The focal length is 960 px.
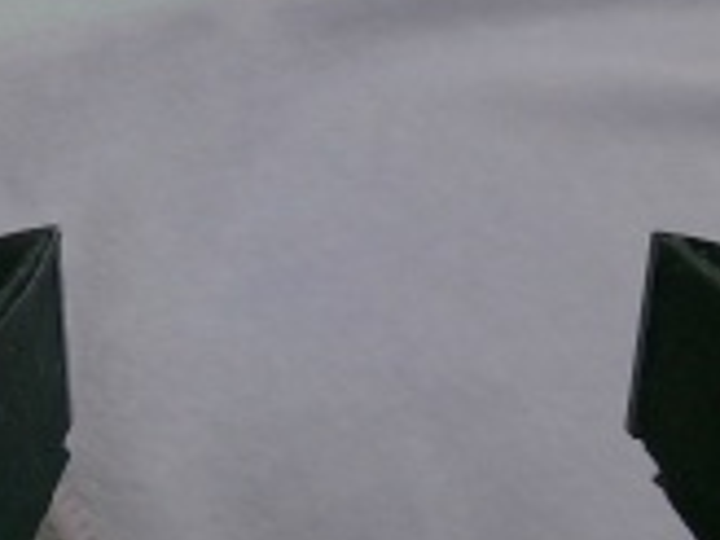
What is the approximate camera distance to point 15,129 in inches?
7.96

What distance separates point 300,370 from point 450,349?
32 mm

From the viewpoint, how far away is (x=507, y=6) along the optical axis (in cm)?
28.7

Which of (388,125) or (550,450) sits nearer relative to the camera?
(550,450)

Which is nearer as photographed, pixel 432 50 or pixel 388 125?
pixel 388 125

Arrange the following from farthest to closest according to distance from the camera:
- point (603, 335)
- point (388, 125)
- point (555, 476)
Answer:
point (388, 125), point (603, 335), point (555, 476)

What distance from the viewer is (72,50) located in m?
0.223

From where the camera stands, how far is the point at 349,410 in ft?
0.587

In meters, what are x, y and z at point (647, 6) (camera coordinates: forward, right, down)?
(0.307, 0.089, -0.083)

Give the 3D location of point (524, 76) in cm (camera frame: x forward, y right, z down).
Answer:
(26.5, 4.4, -5.3)

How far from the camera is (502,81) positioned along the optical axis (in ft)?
0.853

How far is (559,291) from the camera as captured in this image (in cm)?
21.4

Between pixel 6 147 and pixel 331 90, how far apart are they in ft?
0.269

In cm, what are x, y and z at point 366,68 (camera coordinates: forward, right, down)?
(24.9, 0.1, -5.3)

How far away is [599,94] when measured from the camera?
267mm

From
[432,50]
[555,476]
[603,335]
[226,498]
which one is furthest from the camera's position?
[432,50]

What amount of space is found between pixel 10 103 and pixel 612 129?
15.3 centimetres

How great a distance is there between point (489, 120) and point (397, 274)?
2.48 inches

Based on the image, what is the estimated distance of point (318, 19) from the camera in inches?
10.17

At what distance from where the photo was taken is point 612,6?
30.1cm

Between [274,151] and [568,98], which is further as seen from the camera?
[568,98]
